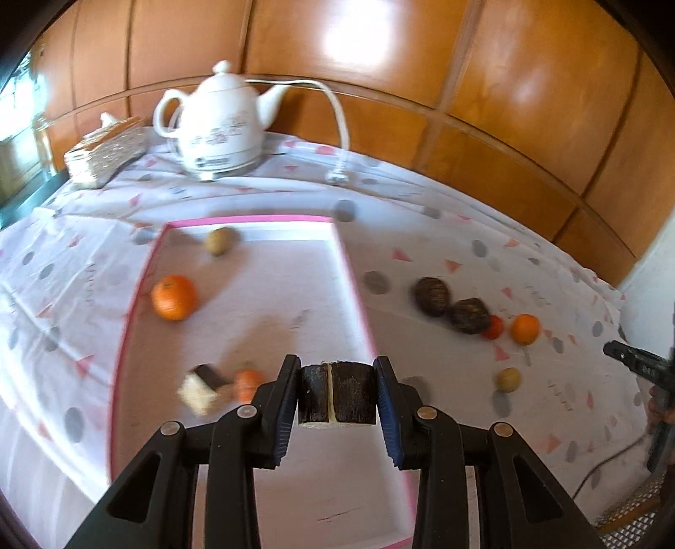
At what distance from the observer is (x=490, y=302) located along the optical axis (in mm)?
306

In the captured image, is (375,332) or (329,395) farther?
(375,332)

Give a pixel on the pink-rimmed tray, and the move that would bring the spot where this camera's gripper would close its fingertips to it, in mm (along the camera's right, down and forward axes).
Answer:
(346,271), offset (10, -55, 100)

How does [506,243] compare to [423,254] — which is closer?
[423,254]

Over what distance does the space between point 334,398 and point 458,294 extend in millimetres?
263

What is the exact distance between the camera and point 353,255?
0.955 feet

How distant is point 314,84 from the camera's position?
357 millimetres

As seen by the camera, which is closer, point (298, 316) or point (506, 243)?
point (298, 316)

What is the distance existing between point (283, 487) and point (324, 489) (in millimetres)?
28

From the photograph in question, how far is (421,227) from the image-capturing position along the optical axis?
0.35 meters

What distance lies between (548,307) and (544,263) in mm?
96

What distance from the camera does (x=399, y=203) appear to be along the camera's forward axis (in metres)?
0.35

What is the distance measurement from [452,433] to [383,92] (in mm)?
498

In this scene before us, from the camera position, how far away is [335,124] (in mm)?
413

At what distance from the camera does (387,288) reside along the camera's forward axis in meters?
0.27

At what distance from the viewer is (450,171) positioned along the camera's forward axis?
43.1cm

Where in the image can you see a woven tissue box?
(106, 152)

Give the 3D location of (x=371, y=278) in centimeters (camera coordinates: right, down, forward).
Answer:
(3.8, -1.8, 27.5)

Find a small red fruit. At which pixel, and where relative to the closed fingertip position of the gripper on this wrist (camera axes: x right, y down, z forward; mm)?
[492,327], offset (174, 2, 117)

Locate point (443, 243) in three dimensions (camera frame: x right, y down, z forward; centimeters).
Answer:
(16.0, -7.5, 35.6)

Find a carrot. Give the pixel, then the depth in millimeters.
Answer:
[247, 382], 159 millimeters

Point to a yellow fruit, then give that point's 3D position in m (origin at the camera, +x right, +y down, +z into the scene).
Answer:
(507,379), at (0.174, 0.085, 0.210)

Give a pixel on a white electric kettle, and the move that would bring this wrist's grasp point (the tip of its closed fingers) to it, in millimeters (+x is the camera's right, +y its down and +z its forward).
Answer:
(222, 127), offset (-167, -282, 168)
